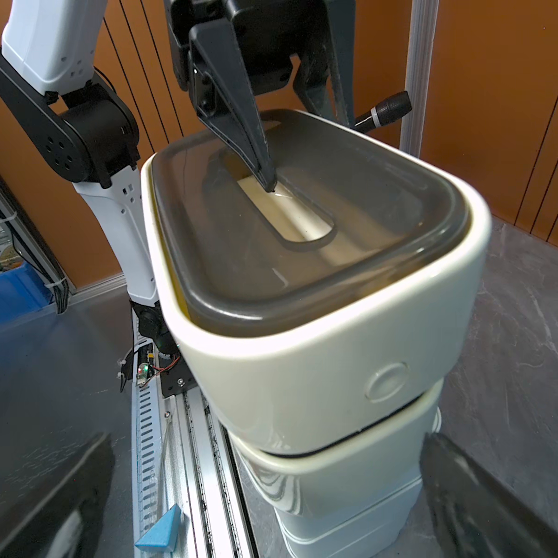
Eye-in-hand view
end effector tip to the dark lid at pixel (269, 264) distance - 5.4 cm
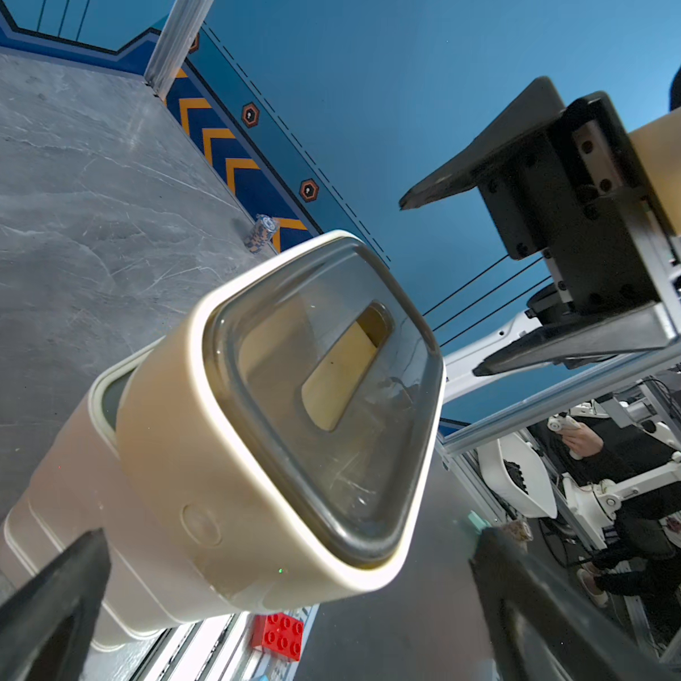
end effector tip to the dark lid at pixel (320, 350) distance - 8.6 cm
